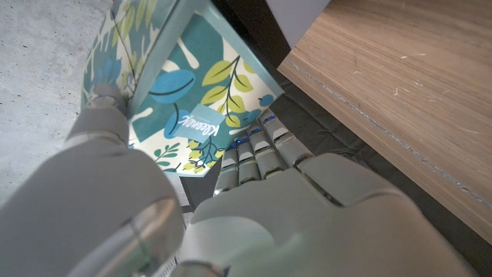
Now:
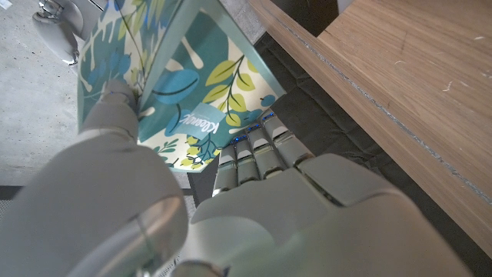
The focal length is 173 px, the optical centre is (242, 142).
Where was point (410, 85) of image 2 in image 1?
[370, 90]
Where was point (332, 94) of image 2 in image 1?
[313, 97]
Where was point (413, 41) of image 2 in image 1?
[362, 58]
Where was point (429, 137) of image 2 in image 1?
[396, 131]
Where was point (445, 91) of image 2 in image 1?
[395, 95]
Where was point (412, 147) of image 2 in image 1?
[387, 140]
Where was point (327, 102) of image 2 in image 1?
[310, 105]
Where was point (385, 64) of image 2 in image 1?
[347, 73]
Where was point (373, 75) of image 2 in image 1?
[341, 81]
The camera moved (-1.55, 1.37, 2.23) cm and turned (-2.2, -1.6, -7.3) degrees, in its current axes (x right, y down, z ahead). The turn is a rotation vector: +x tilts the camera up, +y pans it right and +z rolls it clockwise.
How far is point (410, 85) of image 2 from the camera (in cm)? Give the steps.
Match in image 1: (370, 90)
Lens distortion: small
With the camera's turn undone = (370, 90) rotated by (2.2, 1.6, 7.3) degrees = (385, 99)
Shift in x = 385 - 410 = -25 px
Pixels from centre = 385 - 242 = 143 px
Depth = (focal length × move right - pixels from centre × move ahead) / shift = (173 × (-1.55) - 143 × 2.23) / (-25) = (-268.15 - 318.89) / (-25) = -587.04 / (-25) = 23.5 cm
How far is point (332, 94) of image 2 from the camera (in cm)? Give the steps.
Match in image 1: (313, 97)
Lens distortion: small
With the camera's turn undone = (313, 97) rotated by (2.2, 1.6, 7.3) degrees = (325, 99)
Shift in x = 325 - 332 = -7 px, too small to triangulate
Depth ≈ 62.0 cm
